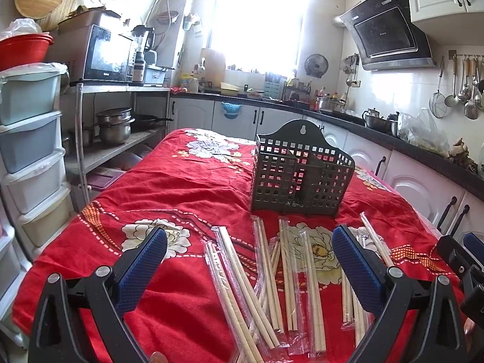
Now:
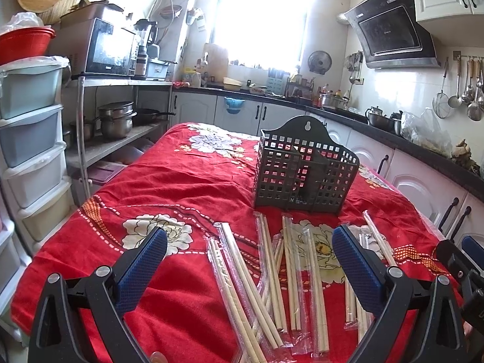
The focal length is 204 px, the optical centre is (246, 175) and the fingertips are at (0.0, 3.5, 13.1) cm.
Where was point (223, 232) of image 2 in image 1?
[221, 236]
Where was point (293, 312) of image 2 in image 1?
[289, 313]
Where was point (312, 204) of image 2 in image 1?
[309, 207]
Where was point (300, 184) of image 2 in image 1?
[296, 187]
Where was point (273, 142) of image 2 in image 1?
[269, 147]
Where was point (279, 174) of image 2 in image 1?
[276, 178]
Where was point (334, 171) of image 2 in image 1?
[330, 173]
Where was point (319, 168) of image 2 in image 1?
[315, 171]
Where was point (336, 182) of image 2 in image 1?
[332, 185]
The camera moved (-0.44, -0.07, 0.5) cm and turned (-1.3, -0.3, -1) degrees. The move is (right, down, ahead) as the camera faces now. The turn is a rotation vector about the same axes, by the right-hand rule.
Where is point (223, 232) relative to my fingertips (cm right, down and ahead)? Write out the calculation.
In image 1: (221, 236)
Lens distortion: small
Corrected for the turn = (221, 236) rotated by (1.3, 0.3, 1) degrees = (221, 231)
Disparity in x = 221 - 223 = -2 px, too small to triangulate
Depth by eye ≈ 27.0 cm
Right of the camera ≈ -3.1 cm
Down from the camera ≈ 7.9 cm
From the fingertips = (right, down, depth) - fingertips = (-3.1, 7.9, 27.0) - (0.0, 3.5, 13.1) = (-3.1, 4.4, 13.9) cm
Between the fingers? no
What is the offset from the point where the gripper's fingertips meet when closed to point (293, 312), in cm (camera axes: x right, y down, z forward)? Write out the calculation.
In image 1: (289, 313)
Lens distortion: too large to triangulate
Depth by eye ≈ 16.3 cm
Right of the camera ≈ 4.6 cm
Down from the camera ≈ 13.6 cm
From the fingertips = (right, down, depth) - fingertips = (4.6, 13.6, 16.3) - (0.0, 3.5, 13.1) = (4.6, 10.1, 3.2) cm
Between the fingers? no
